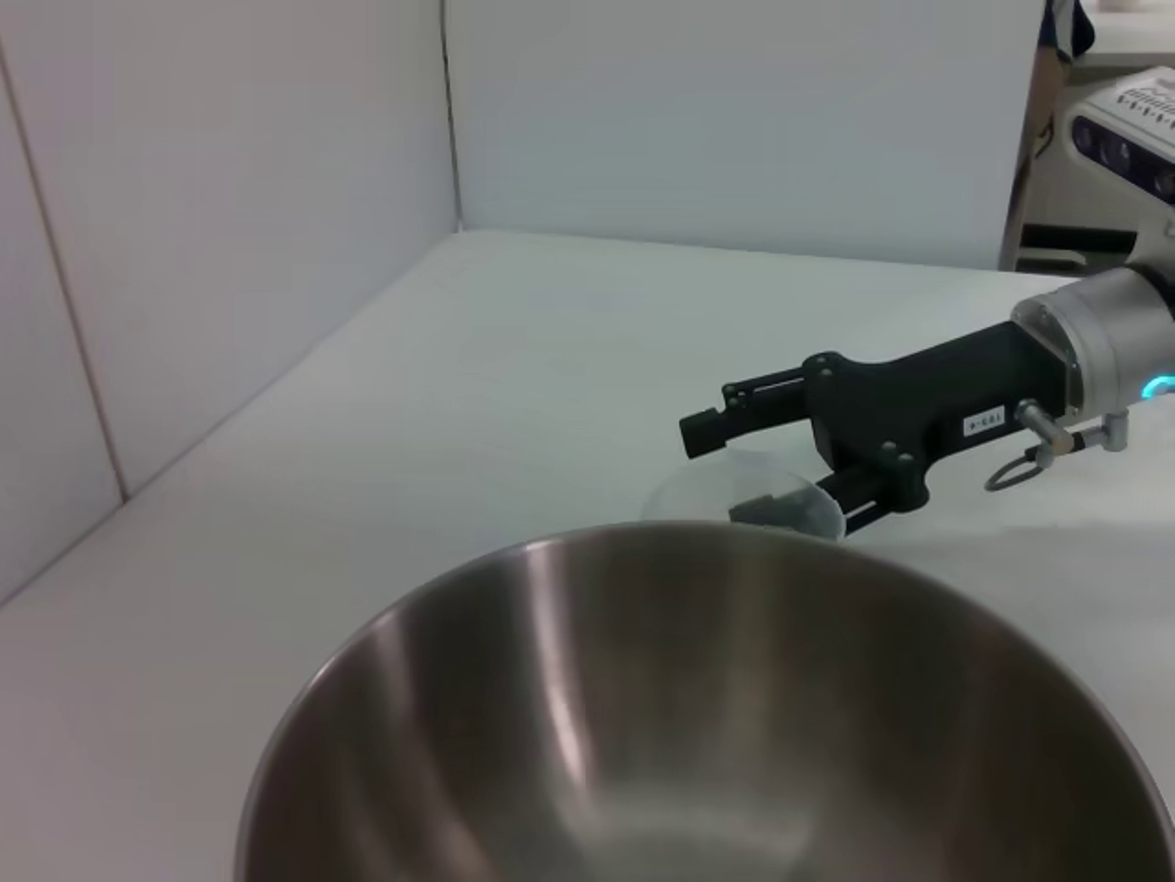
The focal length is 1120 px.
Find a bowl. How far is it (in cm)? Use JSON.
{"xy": [650, 702], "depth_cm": 38.1}
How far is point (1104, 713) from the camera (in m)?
0.299
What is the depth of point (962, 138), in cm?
74.3
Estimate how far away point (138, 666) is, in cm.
45.0
